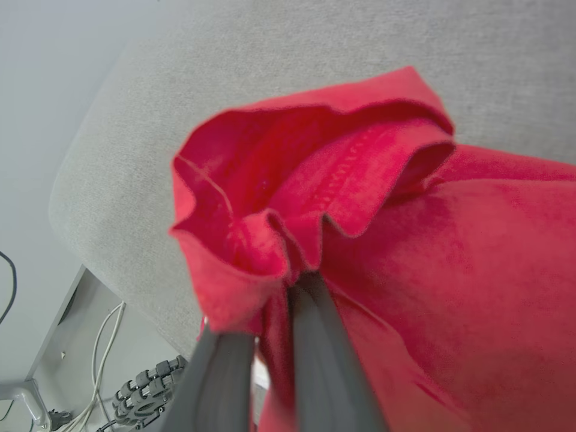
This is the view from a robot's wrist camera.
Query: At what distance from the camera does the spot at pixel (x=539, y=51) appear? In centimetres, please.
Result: 16.1 centimeters.
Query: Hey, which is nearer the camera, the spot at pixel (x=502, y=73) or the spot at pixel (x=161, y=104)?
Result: The spot at pixel (x=502, y=73).
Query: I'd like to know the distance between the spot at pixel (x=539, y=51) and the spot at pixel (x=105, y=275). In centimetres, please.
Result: 39.7 centimeters.
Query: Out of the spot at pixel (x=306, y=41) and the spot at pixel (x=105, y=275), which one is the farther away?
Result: The spot at pixel (x=105, y=275).
